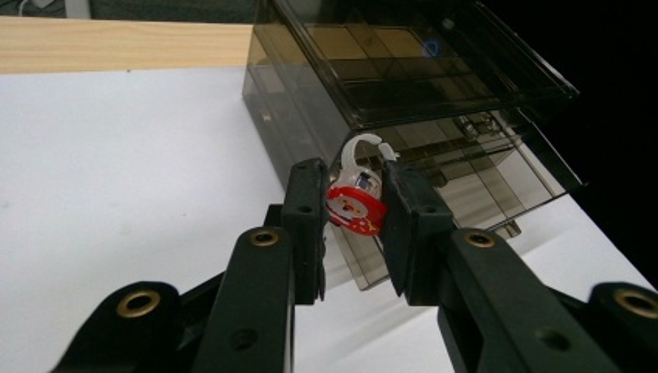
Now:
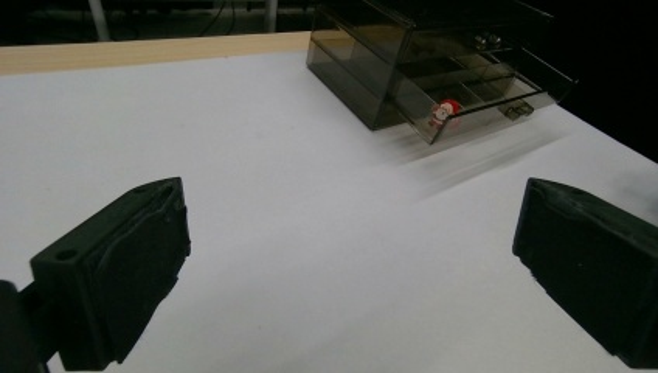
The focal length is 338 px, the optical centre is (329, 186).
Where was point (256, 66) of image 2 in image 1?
[170, 90]
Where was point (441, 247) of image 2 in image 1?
out of view
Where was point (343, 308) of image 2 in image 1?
out of view
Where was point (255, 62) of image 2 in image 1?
[170, 83]
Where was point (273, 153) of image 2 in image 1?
[139, 262]
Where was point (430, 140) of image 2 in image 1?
[364, 286]
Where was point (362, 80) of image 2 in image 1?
[295, 157]
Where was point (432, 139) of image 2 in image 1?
[366, 285]
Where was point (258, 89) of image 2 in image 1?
[157, 134]
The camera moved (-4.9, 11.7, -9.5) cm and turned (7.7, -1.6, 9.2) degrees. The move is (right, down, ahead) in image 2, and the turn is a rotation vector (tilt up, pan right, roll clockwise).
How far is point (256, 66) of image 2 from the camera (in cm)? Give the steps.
In image 1: (170, 90)
Lens distortion: small
With the camera's turn undone = (170, 90) rotated by (-7.7, 1.6, -9.2) degrees = (176, 163)
Shift in y = 163 - 66 = 97 px
Pixels from centre = 163 - 186 = -23 px
Depth = (focal length · move down - pixels from centre · move ahead) / shift = (338 · 11.7 - (-23) · (-9.5)) / 97 = (3954.6 - 218.5) / 97 = 3736.1 / 97 = 38.5 cm
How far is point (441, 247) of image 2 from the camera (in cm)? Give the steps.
In image 1: out of view, so can't triangulate
Depth by eye ≈ 24.9 cm
